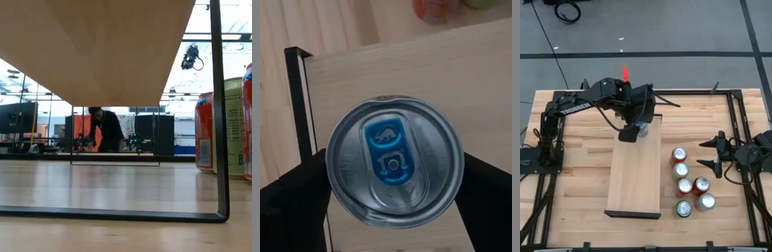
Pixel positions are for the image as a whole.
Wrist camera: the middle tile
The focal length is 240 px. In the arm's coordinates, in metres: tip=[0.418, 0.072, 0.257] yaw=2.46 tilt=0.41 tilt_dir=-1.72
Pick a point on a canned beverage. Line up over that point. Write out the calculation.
Canned beverage: at (392, 161)
Spot straight below the gripper: (392, 161)
Offset right in the image: about 0.003 m
Offset up in the image: about 0.004 m
Image right, in the arm's axes = (cos(yaw), sin(yaw)) = (cos(2.46), sin(2.46)) = (-0.777, 0.630)
Image up, in the arm's axes = (-sin(yaw), cos(yaw)) = (-0.630, -0.777)
Move = offset right * image right + offset up * image up = 0.003 * (-0.777, 0.630) + 0.004 * (-0.630, -0.777) = (-0.005, -0.001) m
Target = tip + move = (0.418, 0.072) + (-0.005, -0.001) = (0.413, 0.071) m
Length of the move = sqrt((-0.005)^2 + (-0.001)^2) = 0.005 m
Lined up already (within 0.02 m)? 0.005 < 0.02, so yes
